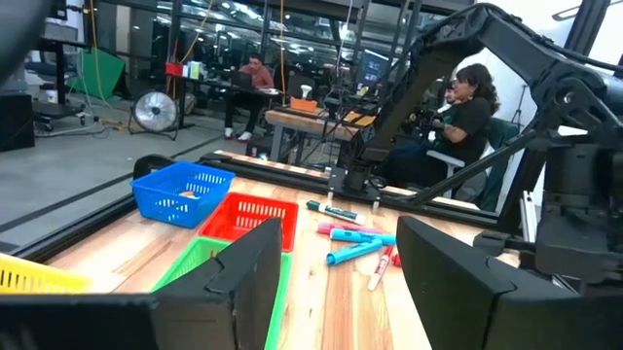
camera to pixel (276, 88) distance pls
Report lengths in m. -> Estimated at 3.704 m.
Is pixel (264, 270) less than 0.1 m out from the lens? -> Yes.
